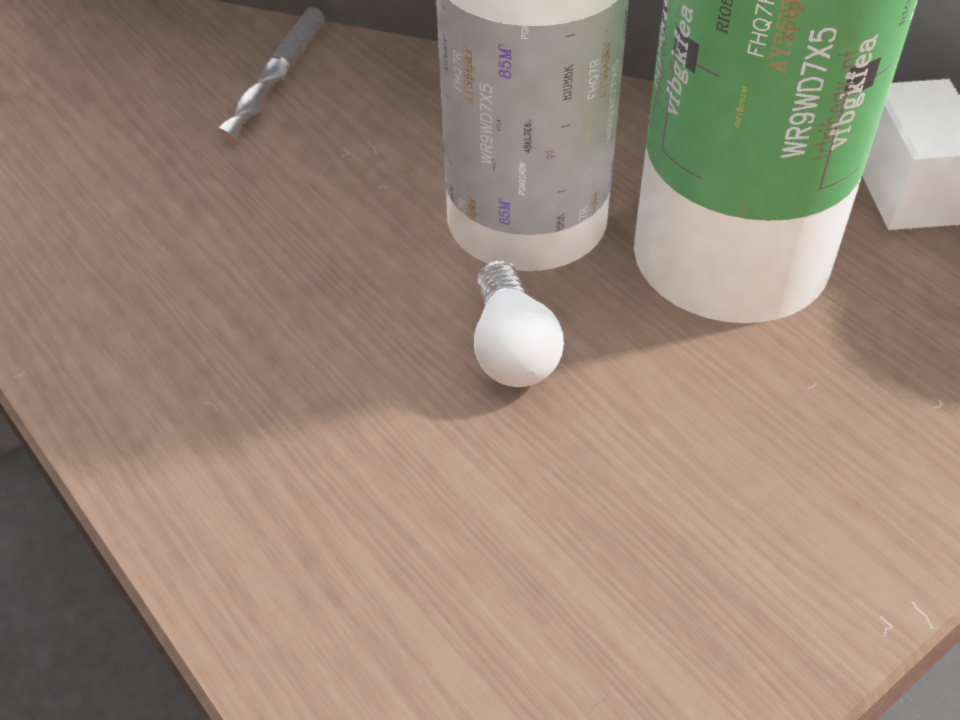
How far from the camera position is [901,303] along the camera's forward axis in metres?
0.329

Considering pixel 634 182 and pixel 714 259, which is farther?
pixel 634 182

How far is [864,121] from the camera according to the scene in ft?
0.914

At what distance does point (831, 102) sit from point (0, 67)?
303 mm

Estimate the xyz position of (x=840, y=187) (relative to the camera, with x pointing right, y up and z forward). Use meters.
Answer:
(0.095, 0.045, 0.293)

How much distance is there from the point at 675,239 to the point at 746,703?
128 mm

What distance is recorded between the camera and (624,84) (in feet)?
1.316

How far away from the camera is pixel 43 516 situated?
52.72 inches

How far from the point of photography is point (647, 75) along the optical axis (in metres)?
0.401

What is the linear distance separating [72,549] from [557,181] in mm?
1145

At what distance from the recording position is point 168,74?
0.409m

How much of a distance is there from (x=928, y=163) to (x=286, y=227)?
7.70 inches

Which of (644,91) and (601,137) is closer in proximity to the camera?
(601,137)

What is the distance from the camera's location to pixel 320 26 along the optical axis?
0.422 m

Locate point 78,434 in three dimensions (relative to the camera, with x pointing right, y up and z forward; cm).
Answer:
(-10.9, -2.0, 30.2)

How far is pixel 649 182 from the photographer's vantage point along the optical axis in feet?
1.036

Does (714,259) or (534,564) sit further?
(714,259)

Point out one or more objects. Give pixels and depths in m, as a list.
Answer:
- bulb (514, 330): 0.293 m
